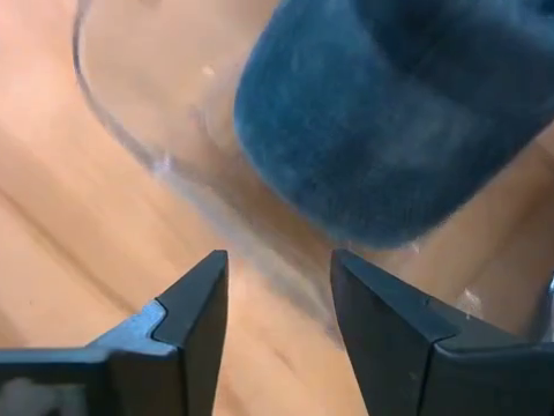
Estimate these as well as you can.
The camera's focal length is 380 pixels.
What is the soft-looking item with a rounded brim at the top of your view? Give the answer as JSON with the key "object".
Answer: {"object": "cap"}
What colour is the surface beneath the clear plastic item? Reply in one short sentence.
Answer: The surface is a light orange-brown.
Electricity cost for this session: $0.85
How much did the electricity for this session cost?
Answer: It cost $0.85.
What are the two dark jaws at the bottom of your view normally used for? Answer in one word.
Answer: Gripping
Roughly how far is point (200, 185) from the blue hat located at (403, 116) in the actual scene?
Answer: 0.114 meters
